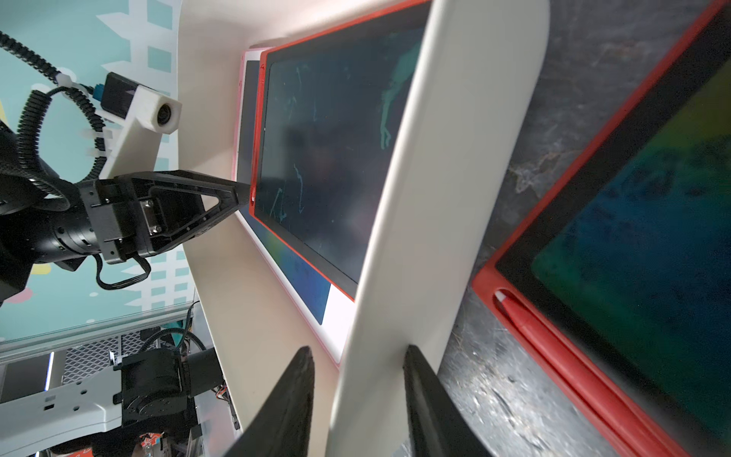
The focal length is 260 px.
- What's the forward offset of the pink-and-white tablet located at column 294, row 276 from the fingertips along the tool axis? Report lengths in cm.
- approx. 12 centimetres
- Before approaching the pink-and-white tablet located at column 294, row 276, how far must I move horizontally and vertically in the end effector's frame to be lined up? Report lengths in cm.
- 6 centimetres to the left, then 6 centimetres down
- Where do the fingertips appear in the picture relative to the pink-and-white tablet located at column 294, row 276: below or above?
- below
